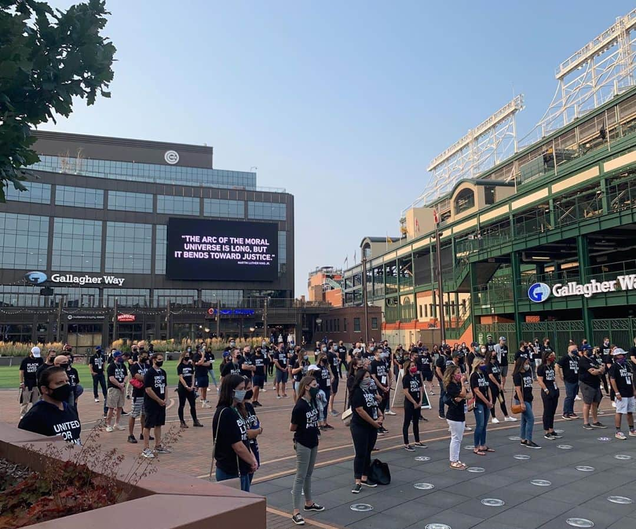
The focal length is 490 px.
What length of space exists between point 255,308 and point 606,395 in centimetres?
5209

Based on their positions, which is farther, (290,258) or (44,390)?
(290,258)

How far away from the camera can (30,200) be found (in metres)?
60.5

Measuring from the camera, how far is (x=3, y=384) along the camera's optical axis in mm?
24812

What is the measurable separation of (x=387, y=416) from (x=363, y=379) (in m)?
7.34

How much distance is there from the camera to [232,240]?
67.2 metres

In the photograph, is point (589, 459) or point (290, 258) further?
point (290, 258)

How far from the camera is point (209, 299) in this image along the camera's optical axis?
66.5 meters

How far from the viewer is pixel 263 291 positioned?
227 ft

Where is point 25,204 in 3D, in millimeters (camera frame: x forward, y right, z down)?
(60125, -35932, -7346)

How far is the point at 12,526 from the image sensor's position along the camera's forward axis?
307 cm

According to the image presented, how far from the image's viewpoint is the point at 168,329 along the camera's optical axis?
5653 cm

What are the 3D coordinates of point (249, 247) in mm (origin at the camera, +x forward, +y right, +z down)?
(67938, -9527, -2412)

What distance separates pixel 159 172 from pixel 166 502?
78325 millimetres

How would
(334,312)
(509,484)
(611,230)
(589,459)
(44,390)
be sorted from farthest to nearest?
(334,312) > (611,230) > (589,459) > (509,484) > (44,390)

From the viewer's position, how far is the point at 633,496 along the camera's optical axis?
23.7ft

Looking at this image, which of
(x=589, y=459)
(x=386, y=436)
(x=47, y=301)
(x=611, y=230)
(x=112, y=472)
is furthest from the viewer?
(x=47, y=301)

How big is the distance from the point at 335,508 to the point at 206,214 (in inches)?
2548

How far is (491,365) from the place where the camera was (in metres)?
12.7

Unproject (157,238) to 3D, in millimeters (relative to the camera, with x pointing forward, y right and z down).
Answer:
(66000, -21648, -3535)

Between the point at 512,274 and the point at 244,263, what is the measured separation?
3945cm

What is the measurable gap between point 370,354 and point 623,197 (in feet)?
79.3

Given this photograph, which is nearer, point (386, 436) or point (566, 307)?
point (386, 436)
